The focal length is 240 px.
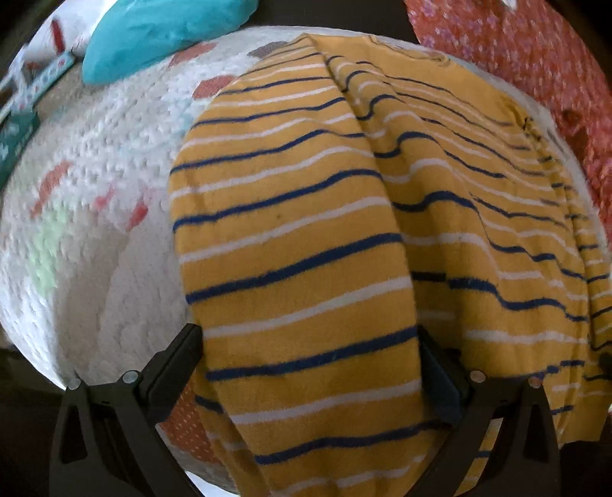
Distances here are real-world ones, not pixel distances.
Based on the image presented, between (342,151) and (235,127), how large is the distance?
0.08 m

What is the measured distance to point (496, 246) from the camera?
10.9 centimetres

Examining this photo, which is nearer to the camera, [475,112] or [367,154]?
[367,154]

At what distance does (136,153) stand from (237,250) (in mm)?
167

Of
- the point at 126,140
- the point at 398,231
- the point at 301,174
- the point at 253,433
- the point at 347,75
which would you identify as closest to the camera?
the point at 253,433

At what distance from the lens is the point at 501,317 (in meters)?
0.07

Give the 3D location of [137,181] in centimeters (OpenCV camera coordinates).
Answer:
(-13.5, -6.1, 14.8)

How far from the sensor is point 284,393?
0.08m

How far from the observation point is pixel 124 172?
154 millimetres

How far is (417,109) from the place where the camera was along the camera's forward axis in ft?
0.55

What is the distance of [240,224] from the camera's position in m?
0.12

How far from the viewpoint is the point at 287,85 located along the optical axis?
0.522 ft

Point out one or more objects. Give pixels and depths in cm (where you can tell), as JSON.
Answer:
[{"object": "white quilt", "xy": [95, 213]}, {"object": "yellow sweater", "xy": [290, 237], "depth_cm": 10.8}, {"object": "patchwork quilt", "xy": [88, 190]}, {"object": "teal cushion", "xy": [160, 30]}]

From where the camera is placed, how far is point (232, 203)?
12.1 centimetres

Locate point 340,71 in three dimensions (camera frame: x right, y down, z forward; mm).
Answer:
(31, -160, 155)

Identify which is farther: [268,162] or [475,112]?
[475,112]

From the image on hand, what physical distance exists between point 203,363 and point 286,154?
4.83 inches

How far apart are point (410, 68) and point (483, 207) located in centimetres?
22.0
